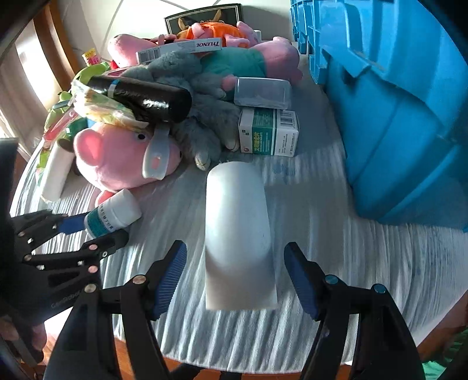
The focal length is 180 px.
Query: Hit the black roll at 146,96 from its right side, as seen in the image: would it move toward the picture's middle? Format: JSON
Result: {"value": "no"}
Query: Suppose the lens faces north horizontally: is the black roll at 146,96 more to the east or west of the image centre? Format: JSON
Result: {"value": "west"}
